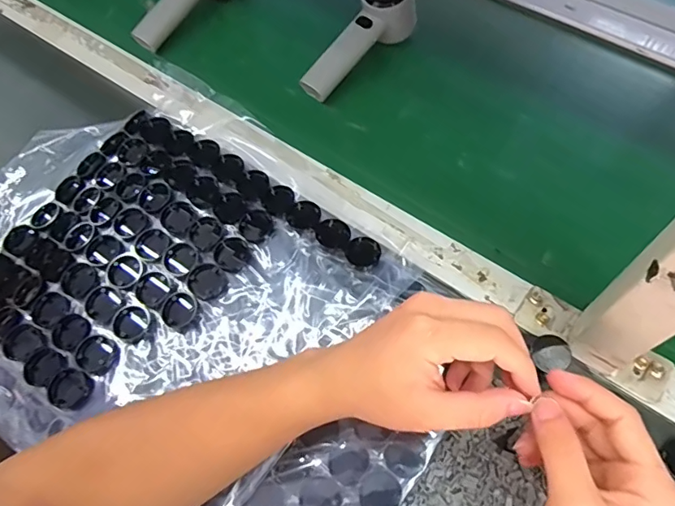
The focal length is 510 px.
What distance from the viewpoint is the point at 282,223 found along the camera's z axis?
0.452 m

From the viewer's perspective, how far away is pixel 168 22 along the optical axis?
588mm

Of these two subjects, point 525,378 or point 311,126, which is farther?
point 311,126

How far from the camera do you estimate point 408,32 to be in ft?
1.827

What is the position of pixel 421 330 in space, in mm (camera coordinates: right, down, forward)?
(49, 46, 295)

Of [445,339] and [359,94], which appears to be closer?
[445,339]

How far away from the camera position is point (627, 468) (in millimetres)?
278

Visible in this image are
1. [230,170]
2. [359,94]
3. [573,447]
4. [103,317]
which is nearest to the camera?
[573,447]

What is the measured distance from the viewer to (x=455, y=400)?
0.993ft

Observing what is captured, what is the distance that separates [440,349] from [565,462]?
0.091m

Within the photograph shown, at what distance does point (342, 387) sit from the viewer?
32.2cm

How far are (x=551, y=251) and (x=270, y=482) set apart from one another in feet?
0.982

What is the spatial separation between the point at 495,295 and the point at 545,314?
4.2cm

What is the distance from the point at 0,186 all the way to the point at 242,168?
0.255 meters

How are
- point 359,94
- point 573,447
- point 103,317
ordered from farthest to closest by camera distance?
point 359,94
point 103,317
point 573,447

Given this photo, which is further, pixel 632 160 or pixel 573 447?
pixel 632 160

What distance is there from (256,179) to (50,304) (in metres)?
0.204

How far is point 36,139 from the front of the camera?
541 millimetres

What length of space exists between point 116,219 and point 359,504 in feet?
1.041

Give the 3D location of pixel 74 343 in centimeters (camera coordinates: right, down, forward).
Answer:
(-21.4, 7.4, 42.6)

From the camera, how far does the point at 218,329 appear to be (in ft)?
1.373

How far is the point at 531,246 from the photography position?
44.4 cm

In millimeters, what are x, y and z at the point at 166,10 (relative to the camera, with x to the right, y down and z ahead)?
(-191, -274, 580)
